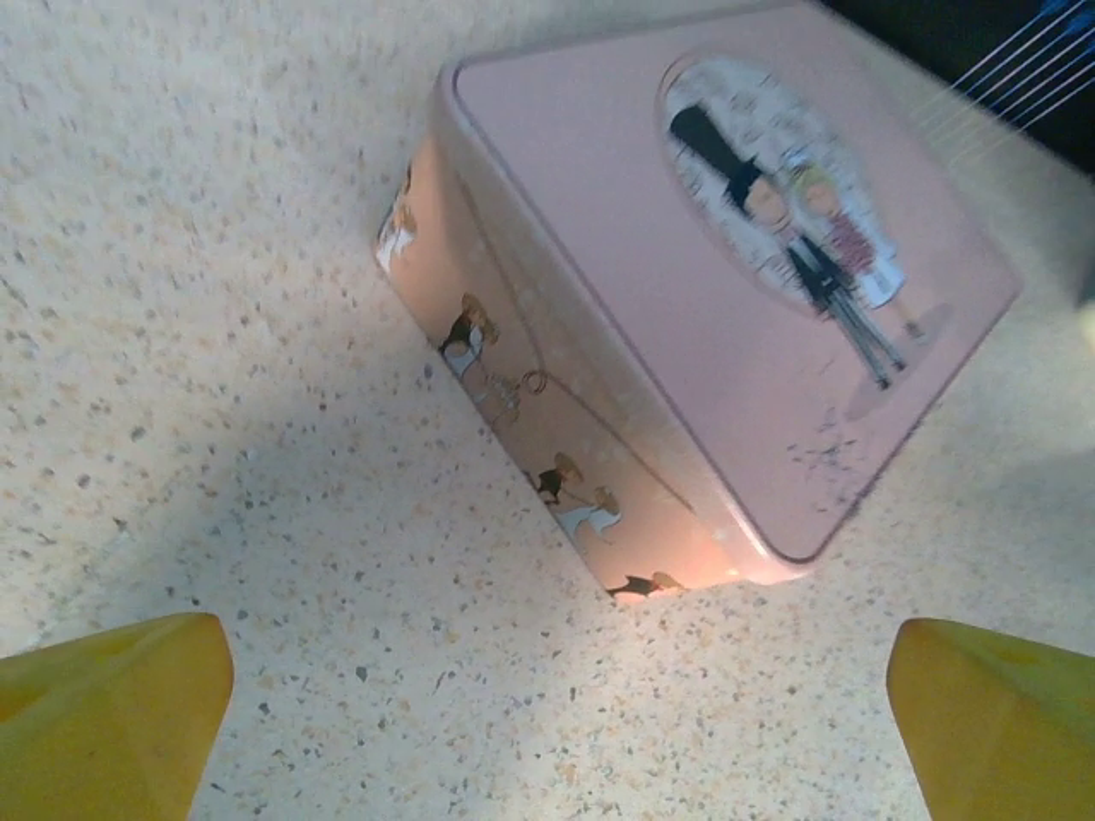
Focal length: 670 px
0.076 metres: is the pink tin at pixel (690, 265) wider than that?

Yep.

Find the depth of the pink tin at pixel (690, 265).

About 0.206 metres from the camera.

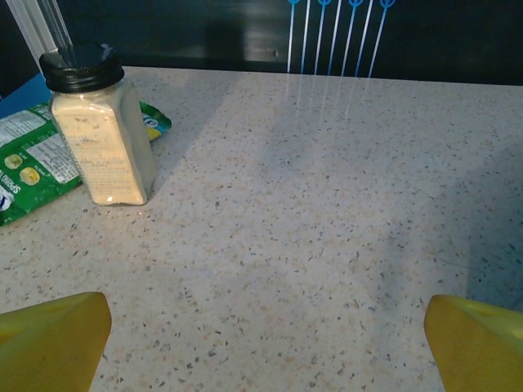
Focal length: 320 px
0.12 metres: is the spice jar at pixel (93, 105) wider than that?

Nope.

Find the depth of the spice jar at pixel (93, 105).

About 0.183 metres from the camera.

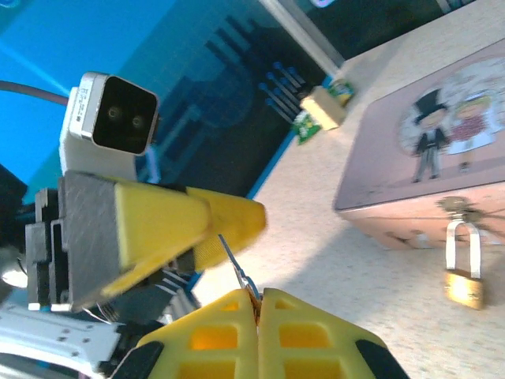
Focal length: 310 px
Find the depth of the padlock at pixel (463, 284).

About 0.258 metres from the camera.

